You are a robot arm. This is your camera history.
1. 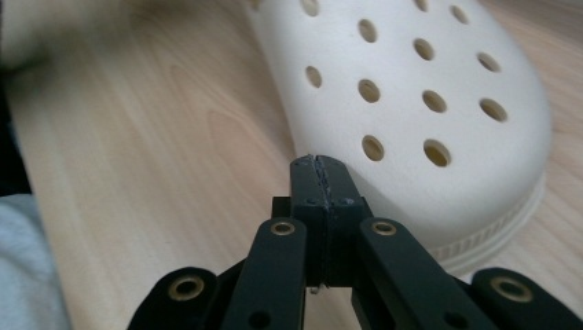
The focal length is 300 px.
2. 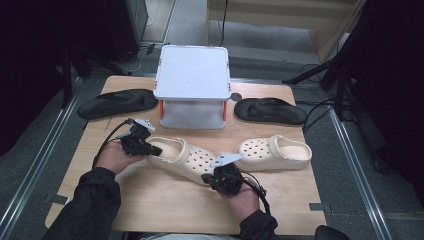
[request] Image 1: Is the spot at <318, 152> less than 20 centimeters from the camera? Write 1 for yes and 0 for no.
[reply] 1
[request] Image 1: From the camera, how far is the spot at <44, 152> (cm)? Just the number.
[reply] 21.5
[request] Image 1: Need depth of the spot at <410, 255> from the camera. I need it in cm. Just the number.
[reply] 6.2
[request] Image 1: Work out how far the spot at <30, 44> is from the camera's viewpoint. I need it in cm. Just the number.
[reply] 27.8
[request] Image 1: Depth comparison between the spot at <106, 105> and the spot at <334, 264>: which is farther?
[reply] spot at <106, 105>
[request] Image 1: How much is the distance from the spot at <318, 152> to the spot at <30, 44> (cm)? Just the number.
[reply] 31.8
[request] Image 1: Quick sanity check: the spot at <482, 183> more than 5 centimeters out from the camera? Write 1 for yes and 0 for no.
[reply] 1
